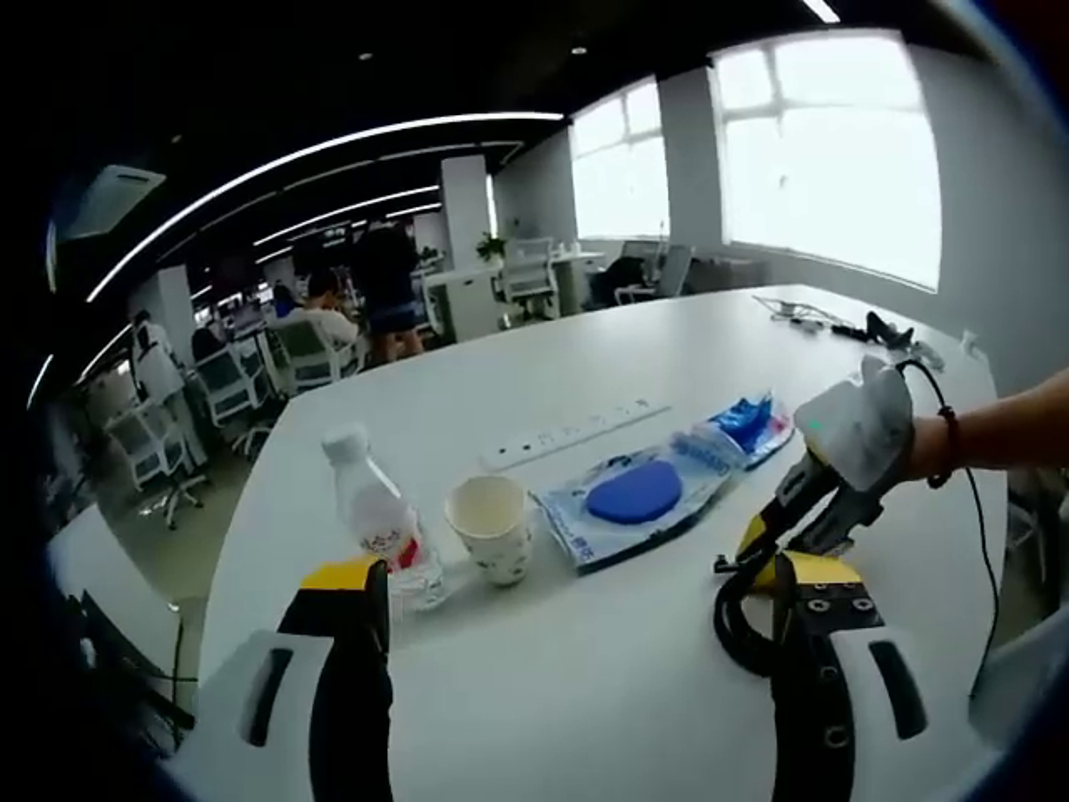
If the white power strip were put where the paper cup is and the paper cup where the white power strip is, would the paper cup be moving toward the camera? no
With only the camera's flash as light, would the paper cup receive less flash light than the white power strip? no
